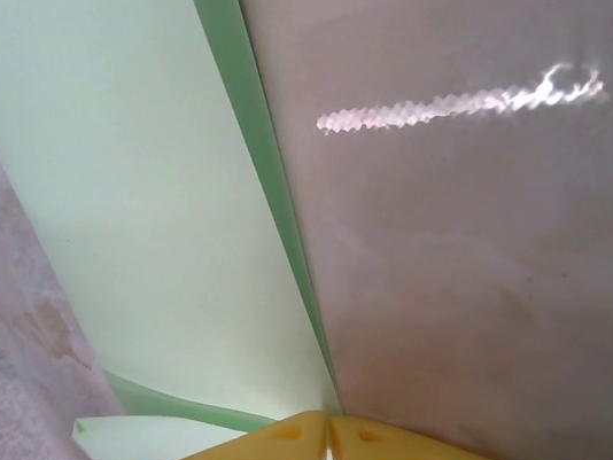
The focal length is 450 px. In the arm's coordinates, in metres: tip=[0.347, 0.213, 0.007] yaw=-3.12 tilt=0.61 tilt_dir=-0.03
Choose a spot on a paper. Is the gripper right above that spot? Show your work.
Paper: at (95, 90)
Going straight down, the gripper lands at: (335, 431)
Gap right in the image ≈ -0.059 m
Gap up in the image ≈ 0.065 m
Image right, in the arm's axes = (cos(yaw), sin(yaw)) = (cos(-3.12), sin(-3.12)) = (-1.000, -0.022)
Image up, in the arm's axes = (-sin(yaw), cos(yaw)) = (0.022, -1.000)
Move = gap right × image right + gap up × image up = -0.059 × (-1.000, -0.022) + 0.065 × (0.022, -1.000) = (0.060, -0.064) m
Goal = tip + move = (0.347, 0.213) + (0.060, -0.064) = (0.407, 0.149) m
Length of the move = √(0.060² + (-0.064)²) = 0.088 m
Lined up (within 0.02 m)? 0.088 ≥ 0.02, so no
